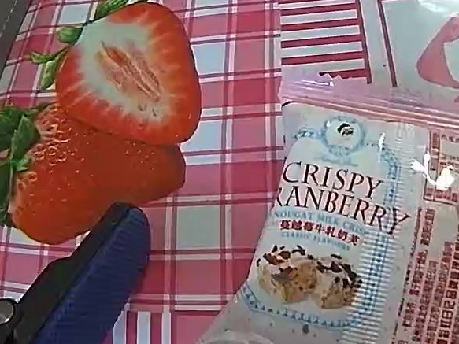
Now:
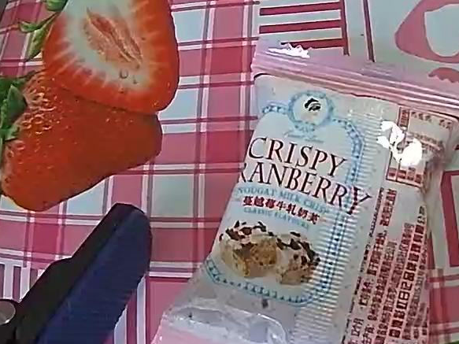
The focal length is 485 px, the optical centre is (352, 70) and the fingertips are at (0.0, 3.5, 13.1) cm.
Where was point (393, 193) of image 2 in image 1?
[431, 212]
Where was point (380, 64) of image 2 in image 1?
[406, 92]
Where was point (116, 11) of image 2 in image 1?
[133, 44]
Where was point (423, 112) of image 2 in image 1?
[453, 135]
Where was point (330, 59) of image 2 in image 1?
[355, 88]
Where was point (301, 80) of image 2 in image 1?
[329, 108]
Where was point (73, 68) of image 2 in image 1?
[89, 100]
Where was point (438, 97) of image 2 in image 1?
out of view
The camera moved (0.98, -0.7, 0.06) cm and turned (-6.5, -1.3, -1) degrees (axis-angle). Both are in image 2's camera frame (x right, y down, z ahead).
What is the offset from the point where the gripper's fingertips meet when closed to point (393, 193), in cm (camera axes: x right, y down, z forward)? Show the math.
Same point in image 1: (431, 212)
Lens distortion: small
With the camera's turn undone = (431, 212) rotated by (6.5, 1.3, 1) degrees = (438, 156)
Parallax in x = 438 - 393 = 45 px
Pixels from centre = 438 - 352 = 86 px
Depth = (focal length · move right - pixels from centre · move ahead) / parallax = (485 · 0.98 - 86 · 0.06) / 45 = (475.3 - 5.16) / 45 = 470.14 / 45 = 10.4 cm
Right of the camera = (x - centre x) · depth / focal length = (393 - 352) · 10.4 / 485 = 0.9 cm
Down from the camera = (y - centre y) · depth / focal length = (193 - 70) · 10.4 / 485 = 2.6 cm
From the fingertips = (right, down, depth) - fingertips = (0.9, 2.6, 10.4) - (0.0, 3.5, 13.1) = (0.9, -0.9, -2.7) cm
Would the fingertips close on that exact spot? maybe
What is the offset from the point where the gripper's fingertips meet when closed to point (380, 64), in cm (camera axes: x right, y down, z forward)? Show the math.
Same point in image 1: (406, 92)
Lens distortion: small
With the camera's turn undone = (406, 92) rotated by (6.5, 1.3, 1) degrees = (417, 38)
Parallax in x = 417 - 380 = 37 px
Pixels from centre = 417 - 352 = 65 px
Depth = (focal length · move right - pixels from centre · move ahead) / parallax = (485 · 0.98 - 65 · 0.06) / 37 = (475.3 - 3.9) / 37 = 471.4 / 37 = 12.7 cm
Right of the camera = (x - centre x) · depth / focal length = (380 - 352) · 12.7 / 485 = 0.7 cm
Down from the camera = (y - centre y) · depth / focal length = (64 - 70) · 12.7 / 485 = -0.2 cm
From the fingertips = (right, down, depth) - fingertips = (0.7, -0.2, 12.7) - (0.0, 3.5, 13.1) = (0.7, -3.7, -0.4) cm
Would the fingertips close on that exact spot? no
